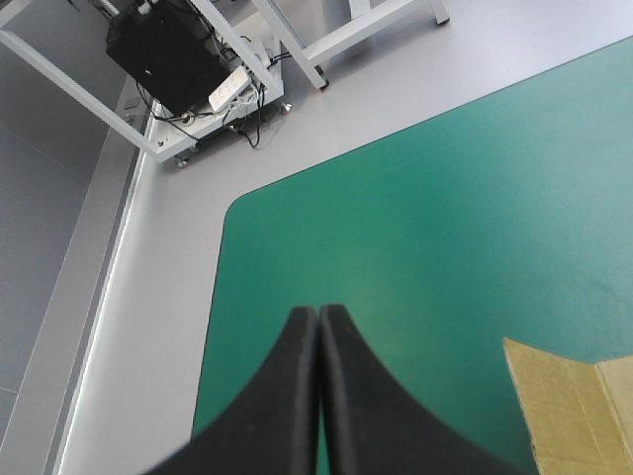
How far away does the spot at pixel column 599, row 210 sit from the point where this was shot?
39.4 cm
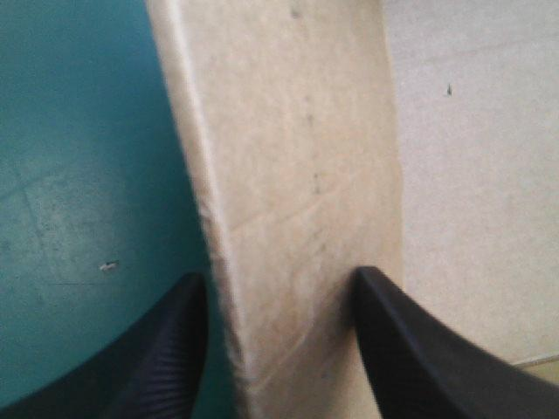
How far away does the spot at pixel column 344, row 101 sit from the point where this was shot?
12.0 cm
